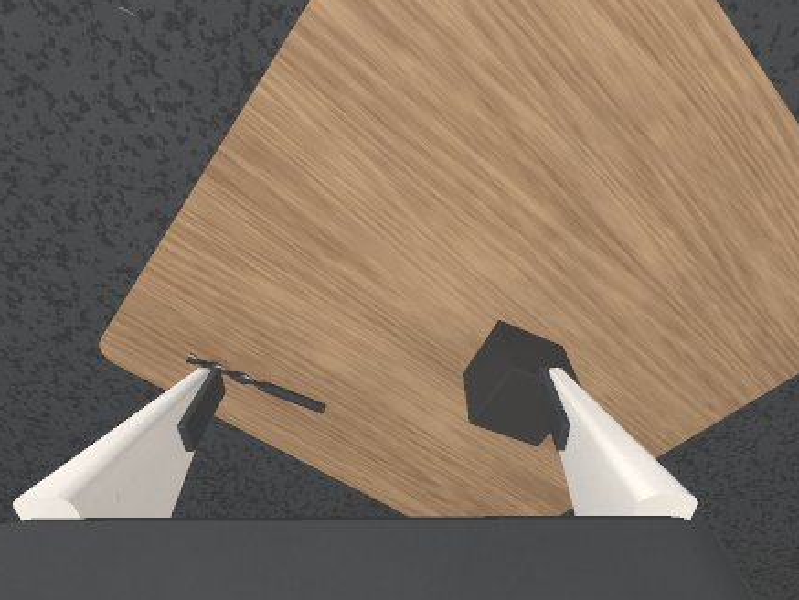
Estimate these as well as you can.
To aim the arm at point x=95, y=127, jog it 0.134 m to the left and 0.058 m up.
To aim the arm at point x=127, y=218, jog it 0.134 m to the left and 0.014 m up.
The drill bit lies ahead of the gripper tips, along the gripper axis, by 0.112 m.
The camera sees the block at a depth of 0.236 m.
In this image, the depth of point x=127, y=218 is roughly 0.235 m.
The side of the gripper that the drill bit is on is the left.
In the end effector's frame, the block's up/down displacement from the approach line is 0.058 m down.
